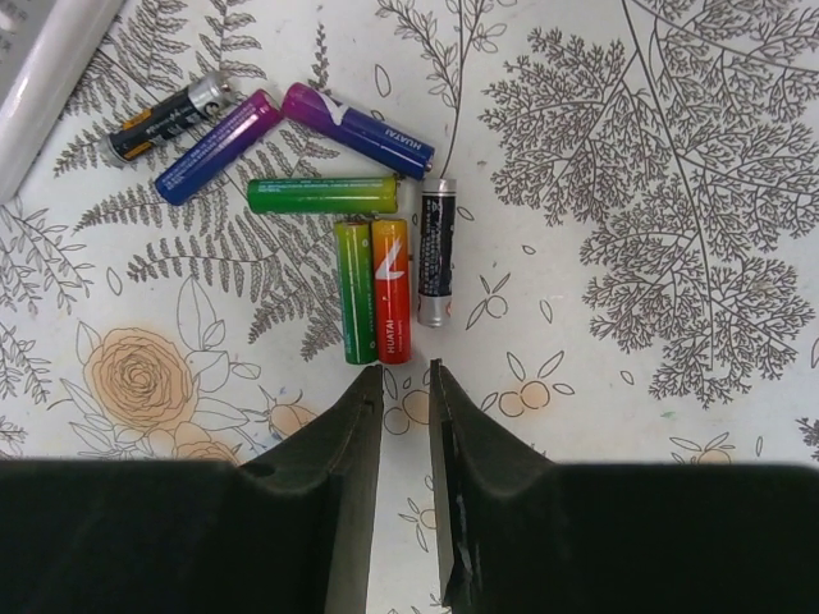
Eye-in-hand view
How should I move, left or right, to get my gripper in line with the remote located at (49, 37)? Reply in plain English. To center on the remote located at (49, 37), the arm must translate left.
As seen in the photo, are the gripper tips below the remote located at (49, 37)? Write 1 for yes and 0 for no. 1.
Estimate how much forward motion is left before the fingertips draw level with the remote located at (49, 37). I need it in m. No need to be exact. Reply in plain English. For the fingertips to be even with the remote located at (49, 37), the arm must advance 0.06m.
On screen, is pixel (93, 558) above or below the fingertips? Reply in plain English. In the picture, pixel (93, 558) is below the fingertips.
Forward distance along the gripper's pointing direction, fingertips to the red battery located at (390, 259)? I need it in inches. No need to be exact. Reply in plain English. The approach-axis offset between the TCP and the red battery located at (390, 259) is 1in.
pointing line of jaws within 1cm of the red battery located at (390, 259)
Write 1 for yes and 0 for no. 0
